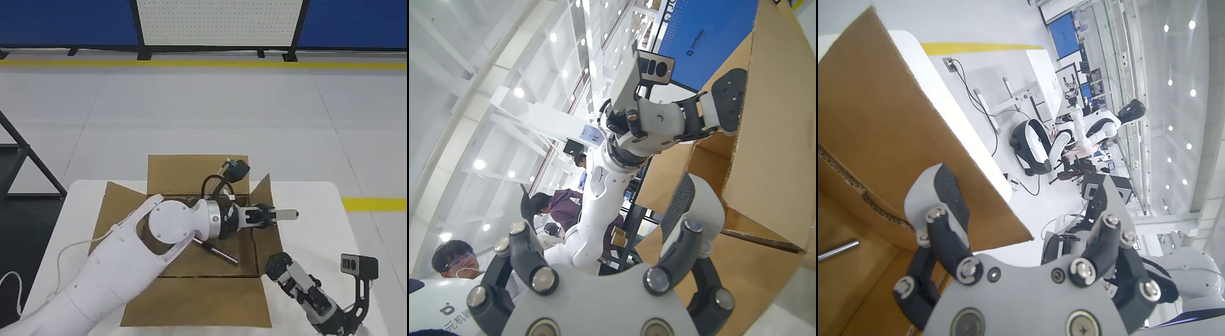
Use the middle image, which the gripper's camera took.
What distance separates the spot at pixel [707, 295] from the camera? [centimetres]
6.7
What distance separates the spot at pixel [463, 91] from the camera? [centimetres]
270.8
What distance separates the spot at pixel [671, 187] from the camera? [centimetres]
42.5
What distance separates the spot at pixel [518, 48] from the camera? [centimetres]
281.8
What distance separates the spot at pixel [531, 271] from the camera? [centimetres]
6.2
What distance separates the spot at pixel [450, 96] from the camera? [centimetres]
272.0
